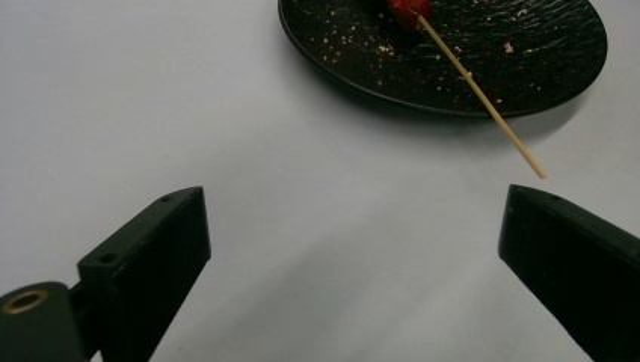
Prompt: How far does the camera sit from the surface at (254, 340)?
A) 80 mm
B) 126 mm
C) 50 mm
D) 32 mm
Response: B

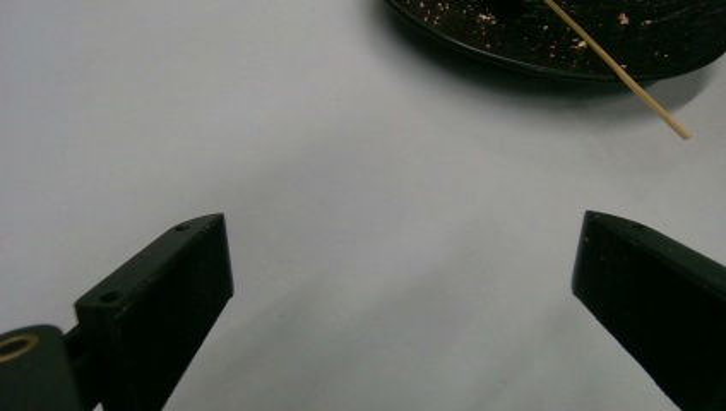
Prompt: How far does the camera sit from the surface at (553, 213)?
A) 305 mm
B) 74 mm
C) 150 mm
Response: C

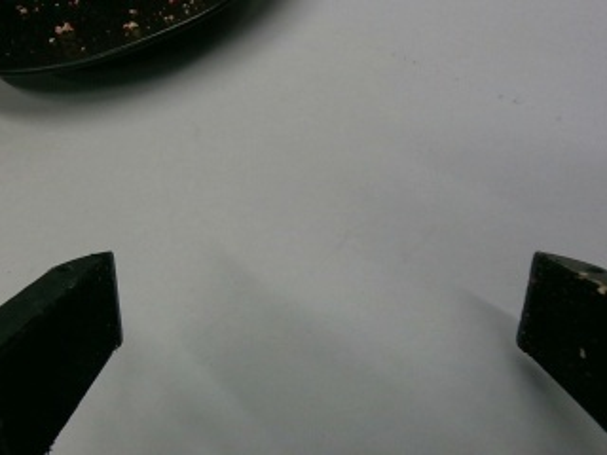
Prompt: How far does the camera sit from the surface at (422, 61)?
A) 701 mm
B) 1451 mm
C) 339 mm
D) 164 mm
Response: D

